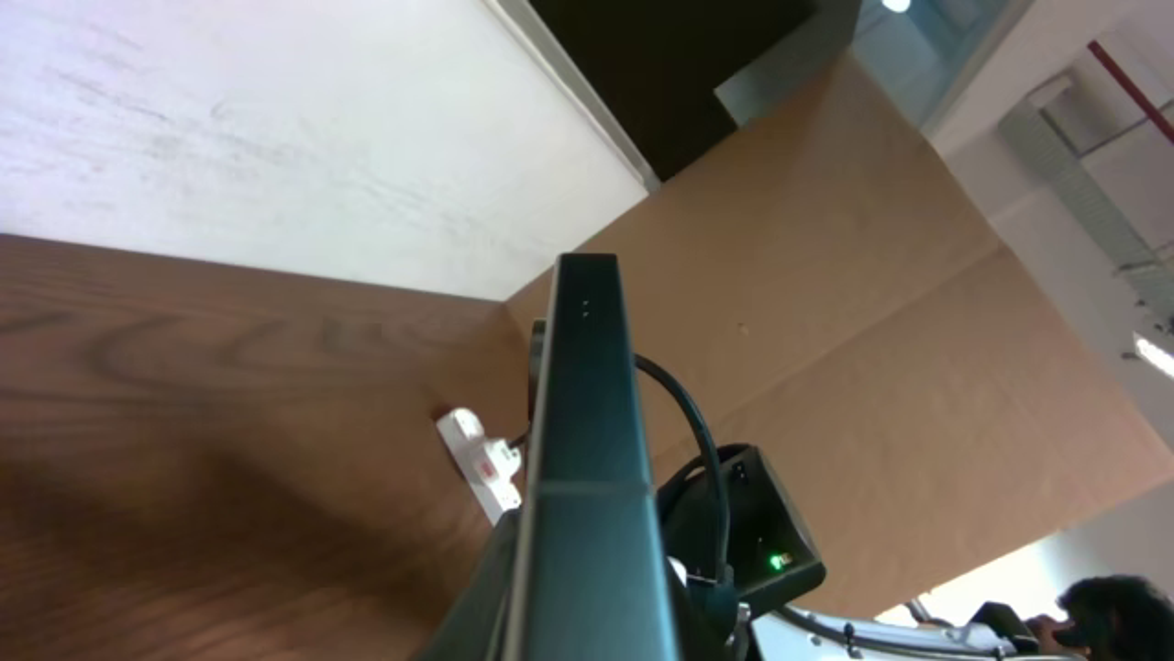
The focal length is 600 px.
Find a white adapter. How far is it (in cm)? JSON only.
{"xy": [487, 459], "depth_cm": 72.2}
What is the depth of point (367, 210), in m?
0.653
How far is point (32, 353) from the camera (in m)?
0.387
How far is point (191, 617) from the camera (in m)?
0.378
